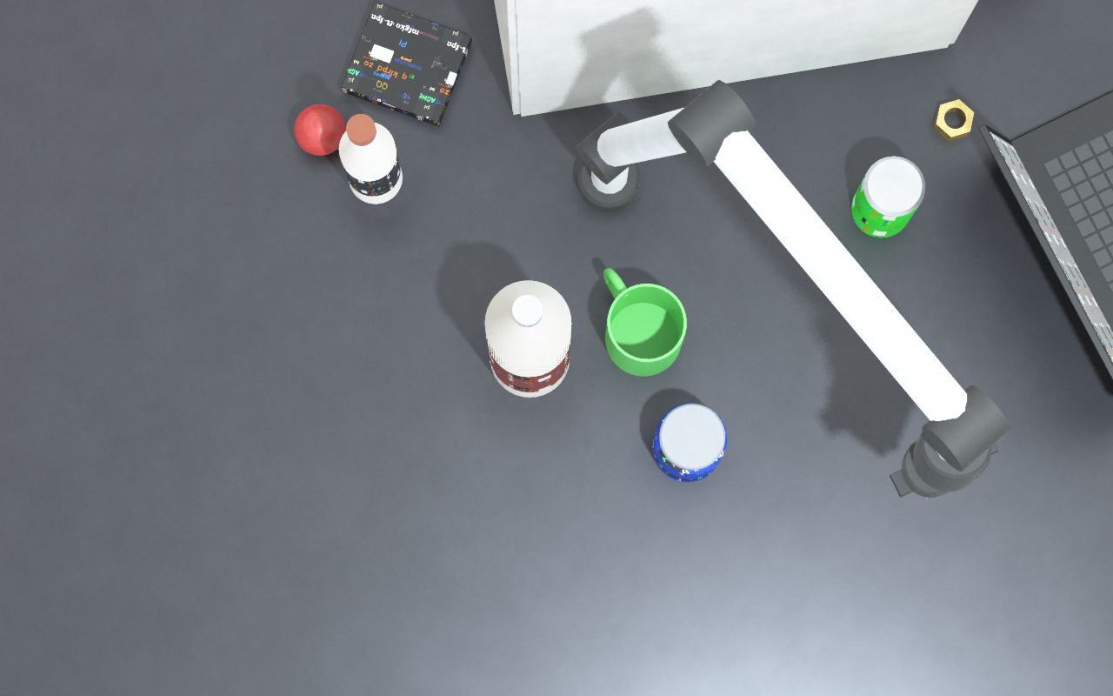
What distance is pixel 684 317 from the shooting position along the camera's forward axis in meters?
2.769

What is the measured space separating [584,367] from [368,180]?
319mm

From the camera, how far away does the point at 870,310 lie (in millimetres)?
2259

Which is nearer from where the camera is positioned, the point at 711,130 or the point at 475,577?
the point at 711,130

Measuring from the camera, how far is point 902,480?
96.61 inches

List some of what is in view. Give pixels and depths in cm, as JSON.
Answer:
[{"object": "box", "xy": [406, 63], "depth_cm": 289.8}, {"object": "ball", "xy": [319, 130], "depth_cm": 285.0}]

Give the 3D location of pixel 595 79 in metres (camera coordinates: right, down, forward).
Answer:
(0.042, -0.289, 2.804)

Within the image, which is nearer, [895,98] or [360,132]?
[360,132]

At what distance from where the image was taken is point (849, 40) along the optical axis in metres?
2.821

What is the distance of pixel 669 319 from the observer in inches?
113.04

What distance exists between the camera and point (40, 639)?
281.9cm

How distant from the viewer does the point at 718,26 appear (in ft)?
8.779

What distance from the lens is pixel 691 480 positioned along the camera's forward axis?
2.826m

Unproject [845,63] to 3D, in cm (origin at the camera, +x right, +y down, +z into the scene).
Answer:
(32.4, -31.9, 292.0)

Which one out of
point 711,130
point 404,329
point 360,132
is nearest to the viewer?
point 711,130

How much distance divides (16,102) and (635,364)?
0.757m

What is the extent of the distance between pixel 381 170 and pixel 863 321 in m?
0.690

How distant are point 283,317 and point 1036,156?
0.854 metres
